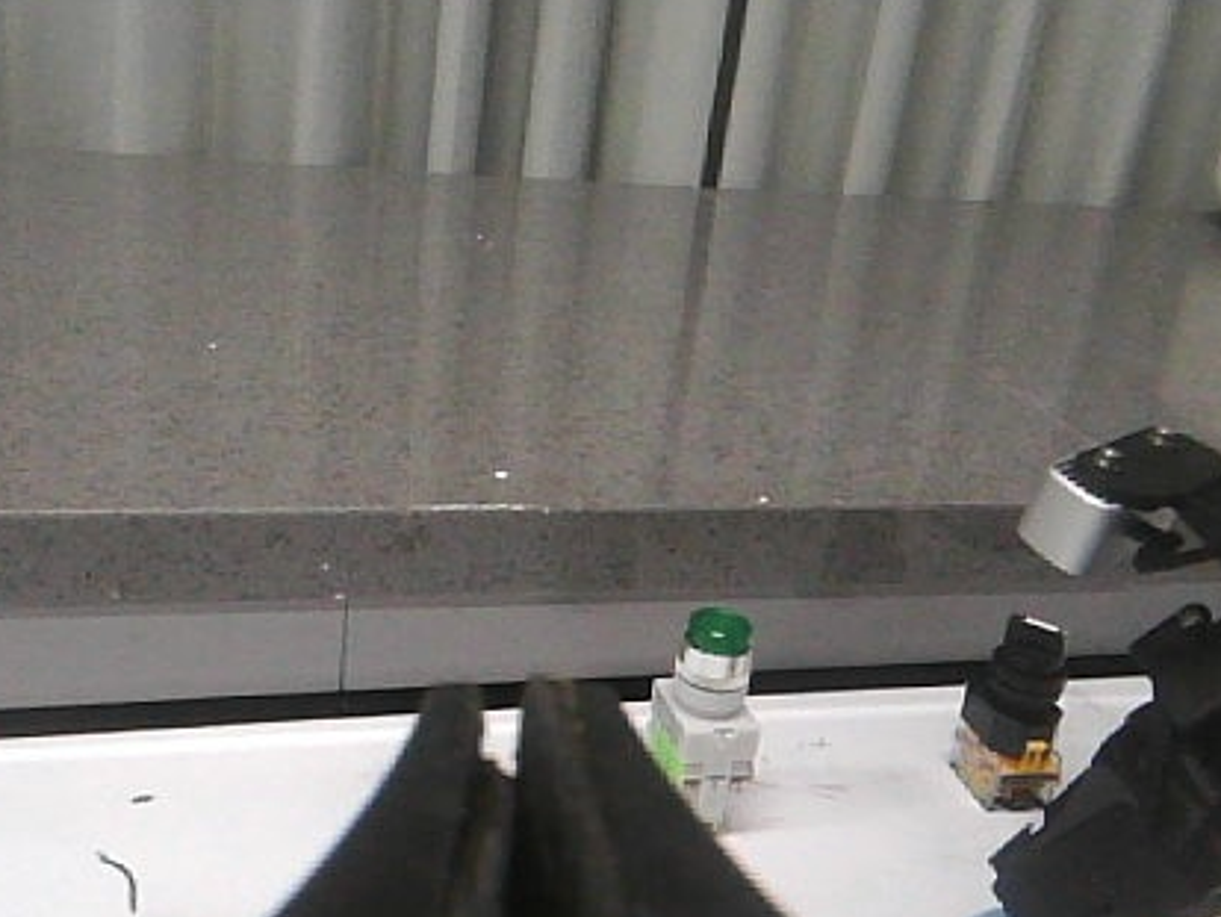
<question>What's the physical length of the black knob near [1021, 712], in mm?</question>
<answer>77 millimetres</answer>
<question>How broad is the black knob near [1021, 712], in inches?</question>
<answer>1.5 inches</answer>
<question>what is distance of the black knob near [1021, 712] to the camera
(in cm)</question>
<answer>56.4 centimetres</answer>
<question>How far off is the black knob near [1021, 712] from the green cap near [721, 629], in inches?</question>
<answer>5.2 inches</answer>
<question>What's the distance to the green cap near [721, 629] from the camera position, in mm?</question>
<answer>524 millimetres</answer>
